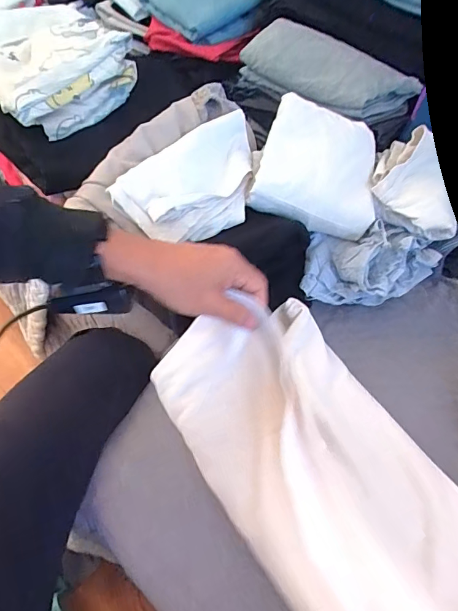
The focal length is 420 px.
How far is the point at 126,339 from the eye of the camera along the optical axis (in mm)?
558

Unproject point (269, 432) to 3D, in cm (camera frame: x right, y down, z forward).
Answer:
(3.5, 11.1, 37.0)

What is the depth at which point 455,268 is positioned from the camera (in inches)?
24.23

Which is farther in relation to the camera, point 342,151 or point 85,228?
point 342,151

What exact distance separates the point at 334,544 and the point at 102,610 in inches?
23.09

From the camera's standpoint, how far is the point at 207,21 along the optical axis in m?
0.733

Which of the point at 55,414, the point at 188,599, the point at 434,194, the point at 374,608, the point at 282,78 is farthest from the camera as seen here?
the point at 282,78

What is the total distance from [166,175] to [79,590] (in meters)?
0.710

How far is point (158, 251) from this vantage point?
34.7 centimetres

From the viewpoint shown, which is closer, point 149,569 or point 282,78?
point 149,569

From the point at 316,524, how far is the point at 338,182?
406 mm

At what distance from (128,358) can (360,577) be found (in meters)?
0.345

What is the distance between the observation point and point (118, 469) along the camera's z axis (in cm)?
47.6

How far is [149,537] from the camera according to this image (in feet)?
1.467

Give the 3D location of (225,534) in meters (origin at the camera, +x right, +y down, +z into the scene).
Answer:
(-0.003, 0.234, 0.431)

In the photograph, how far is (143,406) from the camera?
517mm

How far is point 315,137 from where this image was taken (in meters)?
0.548

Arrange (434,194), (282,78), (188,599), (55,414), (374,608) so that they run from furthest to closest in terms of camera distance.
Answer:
(282,78) → (434,194) → (55,414) → (188,599) → (374,608)

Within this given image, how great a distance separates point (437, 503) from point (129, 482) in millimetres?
331

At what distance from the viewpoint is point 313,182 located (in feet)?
1.777

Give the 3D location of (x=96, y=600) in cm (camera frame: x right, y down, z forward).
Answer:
(-22.7, 50.6, 72.4)

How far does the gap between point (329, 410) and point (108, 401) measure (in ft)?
0.865

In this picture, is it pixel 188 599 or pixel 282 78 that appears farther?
pixel 282 78
